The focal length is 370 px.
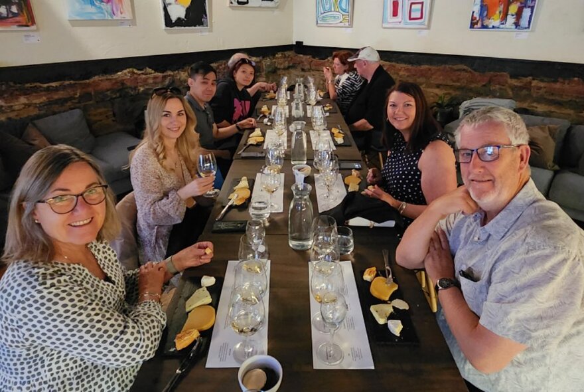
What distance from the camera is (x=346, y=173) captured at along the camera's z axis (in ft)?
7.38

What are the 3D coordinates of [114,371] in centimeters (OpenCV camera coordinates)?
(-52, 52, 108)

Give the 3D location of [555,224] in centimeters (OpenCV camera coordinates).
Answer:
(72, 8, 100)

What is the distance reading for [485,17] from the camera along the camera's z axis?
162 inches

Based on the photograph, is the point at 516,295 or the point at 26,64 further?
the point at 26,64

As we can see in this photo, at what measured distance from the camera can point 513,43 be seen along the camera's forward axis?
13.1 feet

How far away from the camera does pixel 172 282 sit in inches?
85.4

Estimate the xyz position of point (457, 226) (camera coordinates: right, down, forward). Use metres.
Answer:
(0.63, 0.12, 1.40)

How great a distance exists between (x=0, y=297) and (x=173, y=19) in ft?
14.4

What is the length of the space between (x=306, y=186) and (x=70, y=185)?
1.01m

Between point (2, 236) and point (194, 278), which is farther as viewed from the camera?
point (2, 236)

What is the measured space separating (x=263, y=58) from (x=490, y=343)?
5.69m

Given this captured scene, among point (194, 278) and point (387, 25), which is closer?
point (194, 278)

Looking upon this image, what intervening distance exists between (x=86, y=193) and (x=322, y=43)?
553cm

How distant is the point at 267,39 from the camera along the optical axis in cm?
588

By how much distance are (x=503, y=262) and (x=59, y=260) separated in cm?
129

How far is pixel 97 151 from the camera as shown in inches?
149

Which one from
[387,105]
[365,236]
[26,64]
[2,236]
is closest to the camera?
[365,236]

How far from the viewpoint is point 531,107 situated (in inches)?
162

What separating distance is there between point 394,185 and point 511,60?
3039mm

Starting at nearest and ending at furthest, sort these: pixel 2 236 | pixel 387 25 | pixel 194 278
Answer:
pixel 194 278 → pixel 2 236 → pixel 387 25

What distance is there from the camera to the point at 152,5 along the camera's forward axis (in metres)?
4.29

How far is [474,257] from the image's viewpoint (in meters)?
1.22
